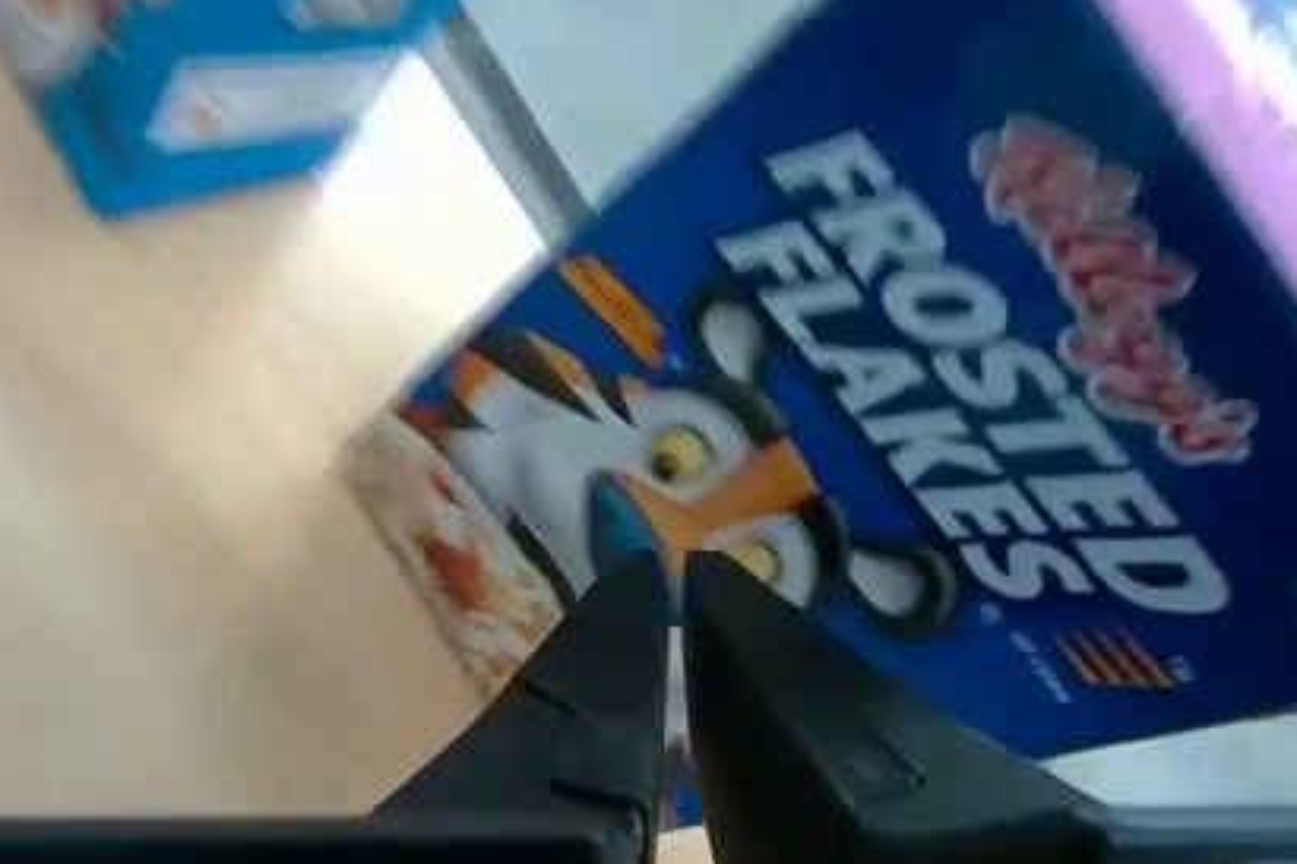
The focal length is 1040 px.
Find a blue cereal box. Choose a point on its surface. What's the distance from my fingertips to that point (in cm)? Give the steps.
Where the fingertips would meet: at (694, 609), depth ≈ 10.9 cm
Blue cereal box: at (1039, 340), depth ≈ 8.7 cm
Ahead = object depth - fingertip depth = 8.7 - 10.9 = -2.2 cm
Right of the fingertips ≈ 2.7 cm
Down from the fingertips ≈ -2.6 cm
Total distance = sqrt(ahead^2 + right^2 + down^2) = sqrt((-2.2)^2 + 2.7^2 + (-2.6)^2) = 4.3 cm
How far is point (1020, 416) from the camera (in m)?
0.091
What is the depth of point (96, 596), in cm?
13.3
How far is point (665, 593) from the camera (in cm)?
9.5
